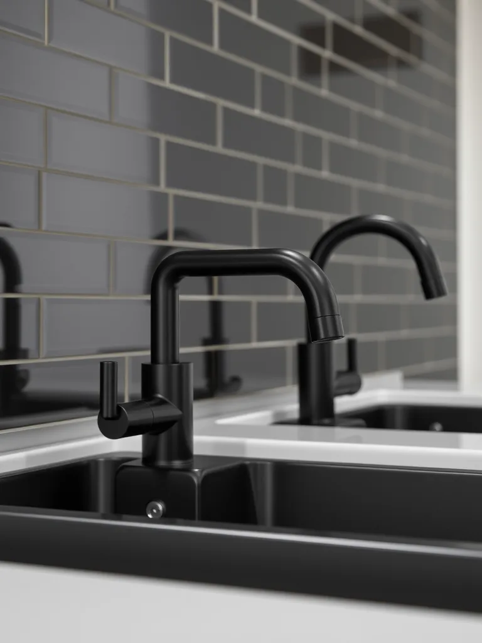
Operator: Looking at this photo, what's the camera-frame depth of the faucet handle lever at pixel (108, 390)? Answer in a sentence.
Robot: The camera is 5 ft from the faucet handle lever at pixel (108, 390).
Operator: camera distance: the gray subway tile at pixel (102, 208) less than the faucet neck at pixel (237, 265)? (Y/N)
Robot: N
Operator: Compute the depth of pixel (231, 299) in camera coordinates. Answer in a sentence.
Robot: I'd say 6 ft.
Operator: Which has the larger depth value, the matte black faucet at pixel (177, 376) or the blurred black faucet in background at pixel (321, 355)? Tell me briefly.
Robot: The blurred black faucet in background, I'd say.
